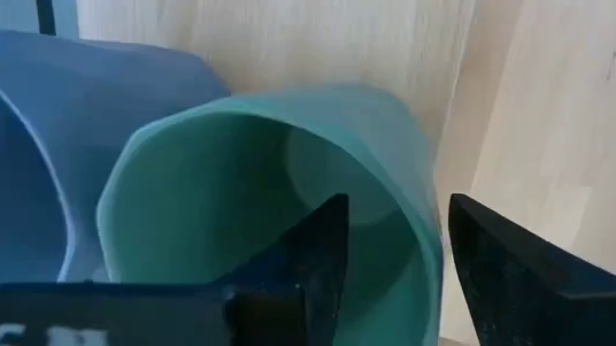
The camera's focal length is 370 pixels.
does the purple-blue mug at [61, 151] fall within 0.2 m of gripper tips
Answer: Yep
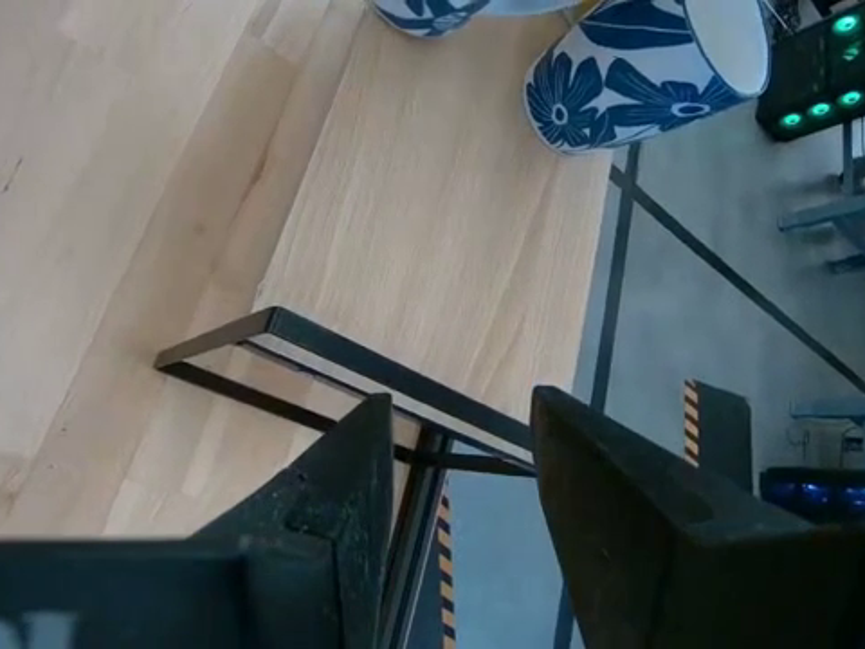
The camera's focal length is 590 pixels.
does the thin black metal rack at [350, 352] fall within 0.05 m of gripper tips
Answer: Nope
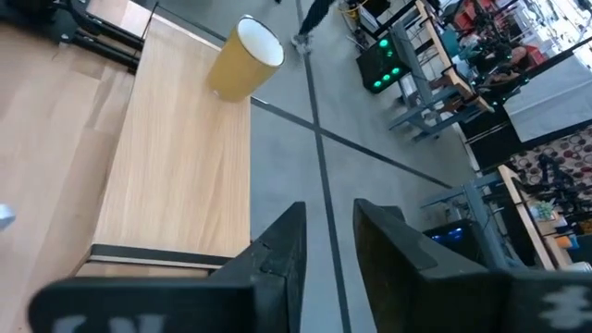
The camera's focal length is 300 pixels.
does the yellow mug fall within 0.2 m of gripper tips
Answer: Nope
